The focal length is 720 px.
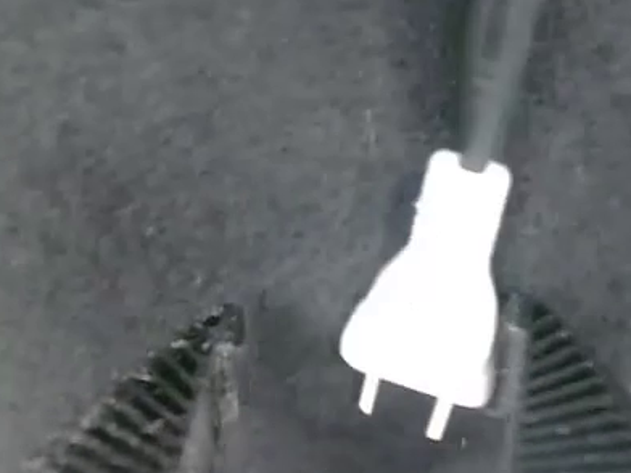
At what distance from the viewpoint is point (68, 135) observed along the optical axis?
0.363 ft

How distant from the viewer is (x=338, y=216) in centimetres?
11.5

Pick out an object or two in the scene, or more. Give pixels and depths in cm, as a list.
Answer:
- prongs (435, 414): 13.2 cm
- small white two-prong plug (432, 319): 11.3 cm

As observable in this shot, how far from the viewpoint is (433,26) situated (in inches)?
3.95

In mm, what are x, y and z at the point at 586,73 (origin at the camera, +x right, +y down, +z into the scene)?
(39, -23, 102)

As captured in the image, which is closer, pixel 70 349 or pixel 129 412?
pixel 129 412

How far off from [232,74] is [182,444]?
2.03 inches

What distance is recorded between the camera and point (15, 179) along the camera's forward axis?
11.5 cm

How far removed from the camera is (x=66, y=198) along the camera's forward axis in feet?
0.380

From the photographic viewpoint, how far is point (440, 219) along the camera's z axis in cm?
11.1

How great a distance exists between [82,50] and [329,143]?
1.47 inches

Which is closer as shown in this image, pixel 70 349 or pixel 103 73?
pixel 103 73

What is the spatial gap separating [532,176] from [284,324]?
4.8 centimetres

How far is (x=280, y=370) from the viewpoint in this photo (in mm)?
131

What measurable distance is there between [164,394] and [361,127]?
0.048 metres

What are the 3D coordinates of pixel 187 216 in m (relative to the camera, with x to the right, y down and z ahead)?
(-0.020, -0.003, 0.117)

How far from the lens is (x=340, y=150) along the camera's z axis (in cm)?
11.0
